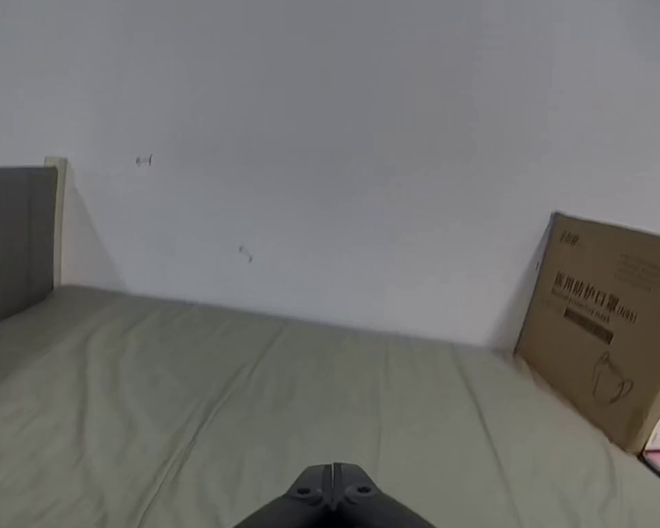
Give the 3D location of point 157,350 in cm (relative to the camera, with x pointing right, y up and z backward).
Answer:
(-34.8, -16.7, -71.6)

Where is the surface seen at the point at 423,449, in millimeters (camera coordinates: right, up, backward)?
(150, -292, -557)

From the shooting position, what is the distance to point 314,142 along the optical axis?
3.095 feet

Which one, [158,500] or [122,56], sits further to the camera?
[122,56]

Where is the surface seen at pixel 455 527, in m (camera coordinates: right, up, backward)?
(0.158, -0.323, -0.388)

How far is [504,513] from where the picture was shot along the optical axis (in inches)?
16.56

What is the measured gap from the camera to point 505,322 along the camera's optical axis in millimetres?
1089

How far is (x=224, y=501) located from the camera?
1.243 ft

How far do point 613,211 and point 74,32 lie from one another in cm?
169.5

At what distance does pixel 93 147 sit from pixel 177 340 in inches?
22.57

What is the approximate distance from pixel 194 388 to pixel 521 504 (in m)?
0.555

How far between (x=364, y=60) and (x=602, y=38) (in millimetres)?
819

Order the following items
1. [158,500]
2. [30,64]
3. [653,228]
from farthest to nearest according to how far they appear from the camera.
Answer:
[653,228], [30,64], [158,500]

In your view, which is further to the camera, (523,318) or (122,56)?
(523,318)

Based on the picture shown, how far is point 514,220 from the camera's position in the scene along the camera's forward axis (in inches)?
40.51

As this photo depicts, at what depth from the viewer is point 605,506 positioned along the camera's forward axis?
43.4 cm

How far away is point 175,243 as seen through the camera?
959 mm

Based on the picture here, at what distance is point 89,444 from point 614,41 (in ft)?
5.515

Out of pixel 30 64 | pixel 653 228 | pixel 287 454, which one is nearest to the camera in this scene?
pixel 287 454

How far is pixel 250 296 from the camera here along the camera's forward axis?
3.294 ft

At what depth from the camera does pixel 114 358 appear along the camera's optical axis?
64.2 cm

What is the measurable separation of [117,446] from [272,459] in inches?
8.33
